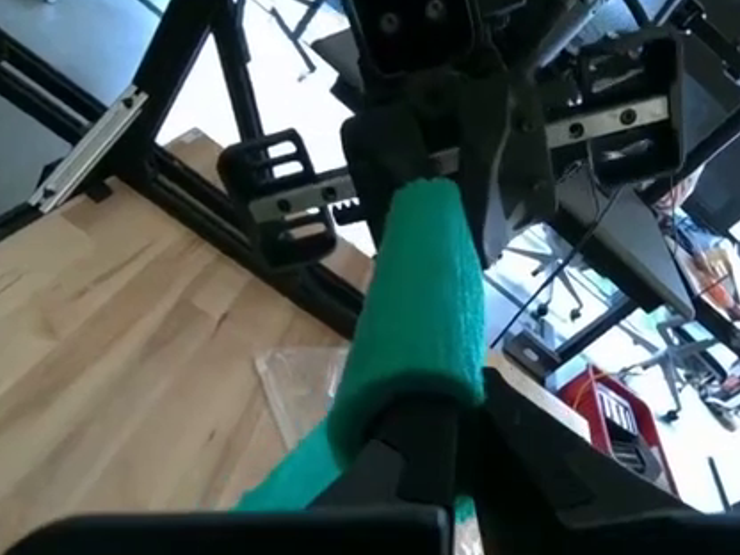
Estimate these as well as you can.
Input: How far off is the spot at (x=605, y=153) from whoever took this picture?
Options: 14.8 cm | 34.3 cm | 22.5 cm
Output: 22.5 cm
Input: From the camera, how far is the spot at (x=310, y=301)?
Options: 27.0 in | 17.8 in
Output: 27.0 in
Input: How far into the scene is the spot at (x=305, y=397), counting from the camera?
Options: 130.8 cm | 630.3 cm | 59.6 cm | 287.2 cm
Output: 59.6 cm
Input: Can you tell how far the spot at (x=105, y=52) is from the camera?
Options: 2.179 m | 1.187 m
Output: 2.179 m
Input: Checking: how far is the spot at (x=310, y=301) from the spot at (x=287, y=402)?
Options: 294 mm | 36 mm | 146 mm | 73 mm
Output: 146 mm
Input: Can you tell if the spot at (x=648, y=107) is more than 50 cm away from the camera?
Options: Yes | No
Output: No
